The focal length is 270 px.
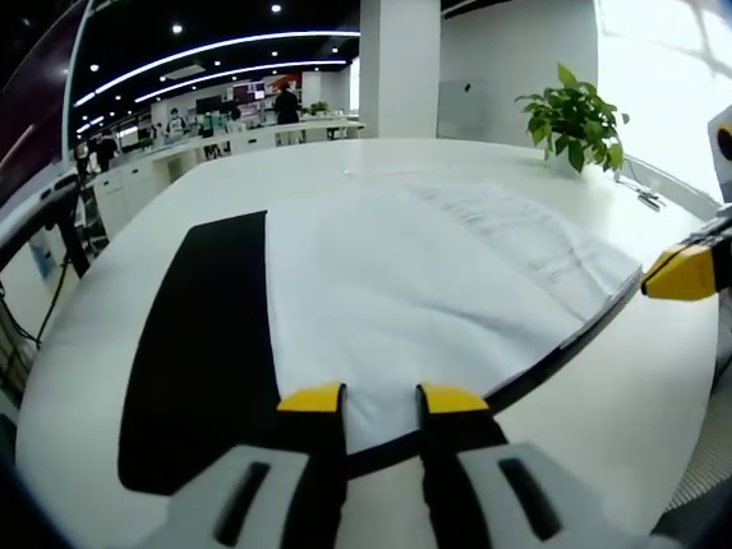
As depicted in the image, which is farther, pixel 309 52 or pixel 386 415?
pixel 309 52

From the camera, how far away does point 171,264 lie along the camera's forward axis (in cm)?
22.8

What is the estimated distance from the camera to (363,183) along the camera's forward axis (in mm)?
420

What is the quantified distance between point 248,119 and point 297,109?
815 mm

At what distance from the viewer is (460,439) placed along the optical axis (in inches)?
2.51

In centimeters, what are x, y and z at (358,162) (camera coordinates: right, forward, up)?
(-1.9, 56.4, 24.8)

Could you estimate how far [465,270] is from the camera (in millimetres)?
196

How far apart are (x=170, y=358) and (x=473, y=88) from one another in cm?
363.6

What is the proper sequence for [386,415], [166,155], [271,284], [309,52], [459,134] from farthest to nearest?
[309,52] > [459,134] > [166,155] > [271,284] > [386,415]

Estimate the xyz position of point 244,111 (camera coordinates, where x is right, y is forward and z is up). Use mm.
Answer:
(-2096, 3594, 2701)

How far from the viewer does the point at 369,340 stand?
0.491ft

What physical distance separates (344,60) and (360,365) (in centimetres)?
715.2

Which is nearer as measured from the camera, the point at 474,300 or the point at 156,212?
the point at 474,300

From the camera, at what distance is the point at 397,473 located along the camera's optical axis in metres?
0.09

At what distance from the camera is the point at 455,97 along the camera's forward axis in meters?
2.82

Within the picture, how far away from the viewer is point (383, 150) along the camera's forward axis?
725 mm

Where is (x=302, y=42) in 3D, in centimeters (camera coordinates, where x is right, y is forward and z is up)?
(-150.6, 413.6, 503.8)

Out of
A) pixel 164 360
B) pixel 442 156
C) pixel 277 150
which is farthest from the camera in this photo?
pixel 277 150

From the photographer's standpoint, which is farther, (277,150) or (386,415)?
(277,150)

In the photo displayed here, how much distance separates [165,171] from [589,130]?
2977 mm

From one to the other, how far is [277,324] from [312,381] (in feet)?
0.16

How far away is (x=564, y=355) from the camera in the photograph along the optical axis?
13.1 cm

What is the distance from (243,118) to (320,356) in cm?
468.9
